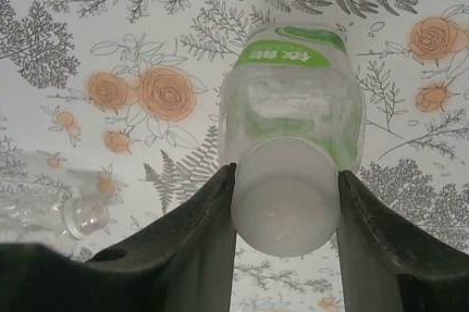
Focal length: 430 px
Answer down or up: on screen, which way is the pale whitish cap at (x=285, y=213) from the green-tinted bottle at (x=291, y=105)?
down
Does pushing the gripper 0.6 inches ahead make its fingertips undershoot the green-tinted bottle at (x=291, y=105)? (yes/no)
yes
